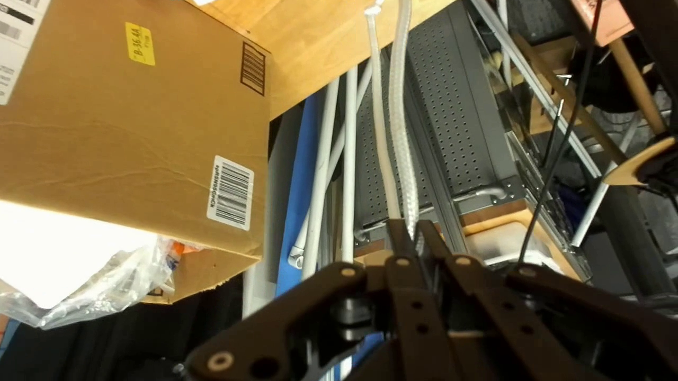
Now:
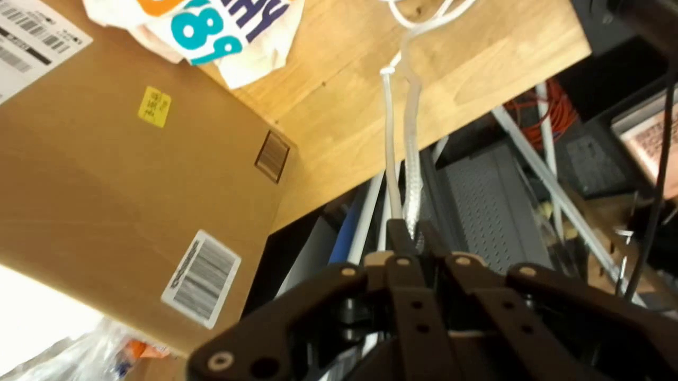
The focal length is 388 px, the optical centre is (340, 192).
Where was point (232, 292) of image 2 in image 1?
[255, 199]
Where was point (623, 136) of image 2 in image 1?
out of view
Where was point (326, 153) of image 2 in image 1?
[298, 55]
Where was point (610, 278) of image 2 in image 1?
[550, 116]
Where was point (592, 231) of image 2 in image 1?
[536, 76]
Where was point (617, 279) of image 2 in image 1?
[555, 117]
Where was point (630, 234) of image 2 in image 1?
[569, 76]
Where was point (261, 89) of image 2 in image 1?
[229, 2]
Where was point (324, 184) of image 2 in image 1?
[301, 83]
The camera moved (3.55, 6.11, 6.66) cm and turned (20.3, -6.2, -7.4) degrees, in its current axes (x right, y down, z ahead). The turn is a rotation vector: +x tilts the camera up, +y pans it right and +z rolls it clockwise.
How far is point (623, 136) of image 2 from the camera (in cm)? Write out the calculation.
Same point in image 1: out of view, so can't triangulate
Depth ≈ 84.9 cm
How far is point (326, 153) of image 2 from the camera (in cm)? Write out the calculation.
Same point in image 1: (298, 55)
Lens distortion: small
With the camera's turn undone = (298, 55) rotated by (-20.3, 6.2, 7.4) degrees = (350, 196)
Disparity in y = 196 - 153 = 43 px
Pixels from centre = 196 - 192 = 4 px
Depth = (focal length × move down - pixels from centre × move ahead) / disparity = (388 × 6.11 - 4 × 6.66) / 43 = (2370.68 - 26.64) / 43 = 2344.04 / 43 = 54.5 cm
